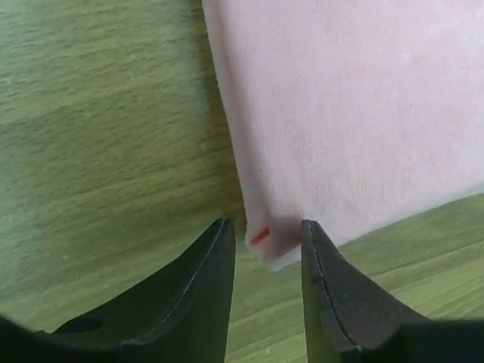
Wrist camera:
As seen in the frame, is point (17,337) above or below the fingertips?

Point (17,337) appears below the fingertips in the frame.

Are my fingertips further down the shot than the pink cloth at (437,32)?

Yes.

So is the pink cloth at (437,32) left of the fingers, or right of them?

Confirmed: right.

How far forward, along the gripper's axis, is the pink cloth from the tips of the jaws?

The pink cloth is 56 millimeters ahead.

